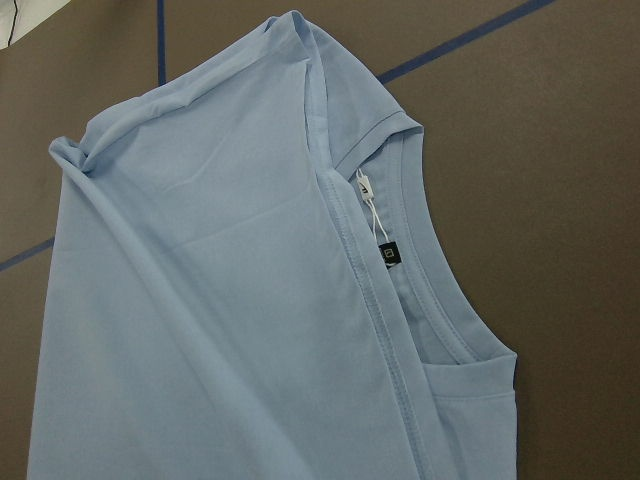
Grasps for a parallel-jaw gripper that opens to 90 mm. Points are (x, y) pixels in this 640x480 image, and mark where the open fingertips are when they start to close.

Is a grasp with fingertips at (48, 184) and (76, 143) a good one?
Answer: No

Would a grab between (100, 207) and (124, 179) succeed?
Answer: No

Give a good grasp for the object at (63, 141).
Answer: [[78, 198], [100, 171]]

